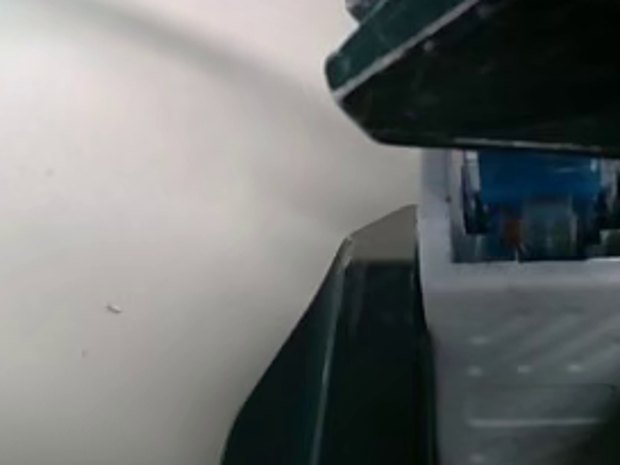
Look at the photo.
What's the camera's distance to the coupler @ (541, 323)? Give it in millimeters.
68 mm.
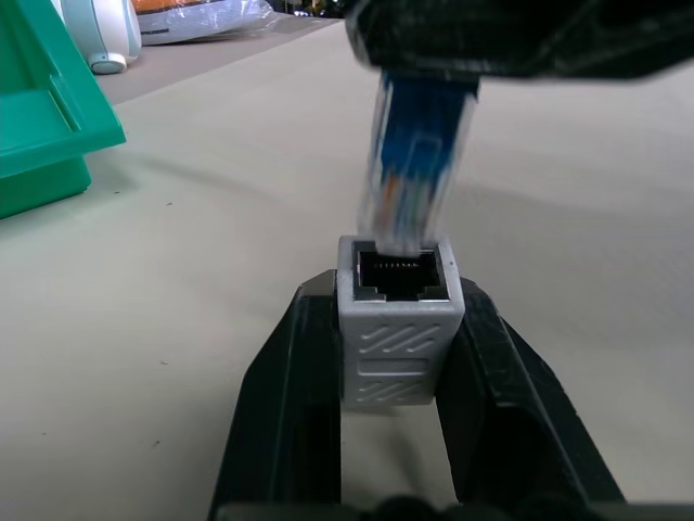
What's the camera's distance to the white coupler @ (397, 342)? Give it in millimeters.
73 mm.
